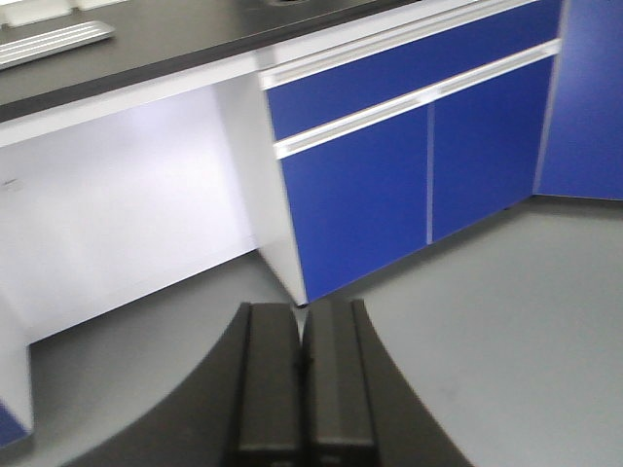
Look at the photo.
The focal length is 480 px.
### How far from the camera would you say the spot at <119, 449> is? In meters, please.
0.066 meters

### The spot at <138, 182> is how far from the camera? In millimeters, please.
1206 millimeters

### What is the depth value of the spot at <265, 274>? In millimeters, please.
1382 millimeters

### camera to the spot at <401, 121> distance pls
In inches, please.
41.0 inches

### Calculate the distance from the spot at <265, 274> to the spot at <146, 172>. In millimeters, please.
436 millimeters

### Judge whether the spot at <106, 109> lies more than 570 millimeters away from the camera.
yes

